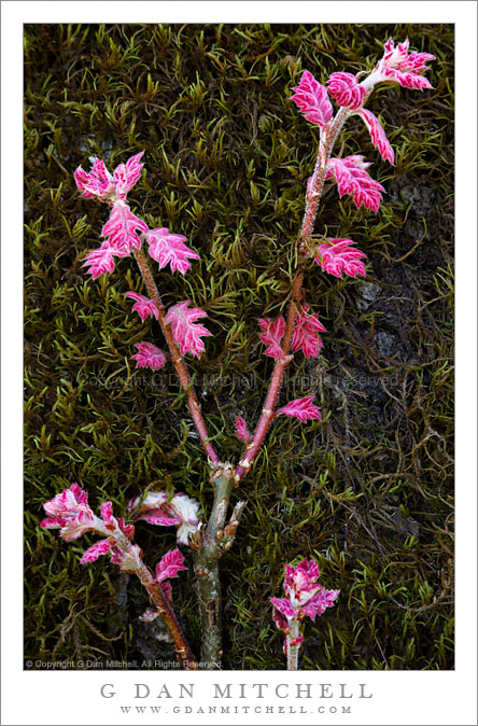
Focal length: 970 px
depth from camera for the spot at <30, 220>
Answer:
About 38.9 centimetres.
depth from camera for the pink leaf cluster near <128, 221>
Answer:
About 35.2 centimetres.
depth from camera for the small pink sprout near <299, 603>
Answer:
About 36.5 centimetres.
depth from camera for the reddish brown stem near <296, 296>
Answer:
About 37.6 centimetres.
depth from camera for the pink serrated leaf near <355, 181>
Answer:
About 35.4 centimetres.
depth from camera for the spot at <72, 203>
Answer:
About 38.7 centimetres.
